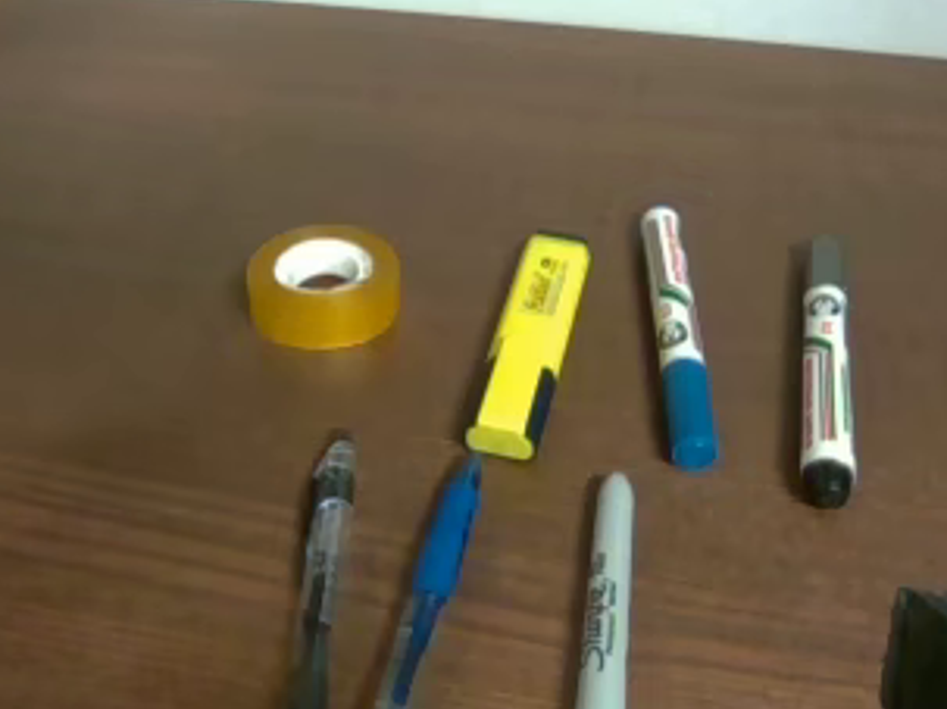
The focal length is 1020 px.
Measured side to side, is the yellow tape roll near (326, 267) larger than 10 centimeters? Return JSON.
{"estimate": false}
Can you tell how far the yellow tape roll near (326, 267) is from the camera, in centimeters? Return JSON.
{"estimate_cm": 38.5}
